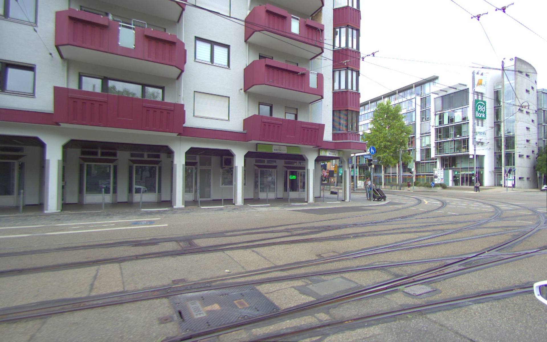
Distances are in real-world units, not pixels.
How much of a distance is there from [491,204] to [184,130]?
16596 millimetres

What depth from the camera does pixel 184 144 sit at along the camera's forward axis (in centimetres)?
1414

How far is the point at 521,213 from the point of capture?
11.3m

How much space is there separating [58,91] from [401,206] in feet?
50.8

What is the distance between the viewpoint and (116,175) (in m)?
16.1

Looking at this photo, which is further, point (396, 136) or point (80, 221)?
point (396, 136)

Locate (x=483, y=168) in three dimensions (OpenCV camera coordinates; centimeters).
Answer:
(4415, -87, 5954)

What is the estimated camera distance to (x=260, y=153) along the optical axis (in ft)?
68.2

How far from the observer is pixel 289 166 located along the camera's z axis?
2179 centimetres

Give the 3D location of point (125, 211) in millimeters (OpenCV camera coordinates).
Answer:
(-6252, 1512, 11674)

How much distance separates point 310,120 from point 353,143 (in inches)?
151

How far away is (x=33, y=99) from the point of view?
1122 centimetres

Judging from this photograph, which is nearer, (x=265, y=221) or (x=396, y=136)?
(x=265, y=221)

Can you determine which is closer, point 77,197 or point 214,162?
point 77,197

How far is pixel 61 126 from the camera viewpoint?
1165 cm

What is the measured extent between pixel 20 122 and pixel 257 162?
511 inches

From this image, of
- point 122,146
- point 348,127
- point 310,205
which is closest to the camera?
point 310,205

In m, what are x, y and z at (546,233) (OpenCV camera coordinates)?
(7.03, 1.50, 7.28)

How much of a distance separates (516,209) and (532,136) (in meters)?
67.6

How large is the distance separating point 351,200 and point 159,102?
12.1 m

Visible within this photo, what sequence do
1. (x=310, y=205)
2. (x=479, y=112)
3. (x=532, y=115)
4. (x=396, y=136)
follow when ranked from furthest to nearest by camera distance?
(x=532, y=115), (x=479, y=112), (x=396, y=136), (x=310, y=205)

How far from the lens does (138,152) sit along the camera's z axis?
19.8 m

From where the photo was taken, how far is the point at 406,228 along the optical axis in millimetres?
7966
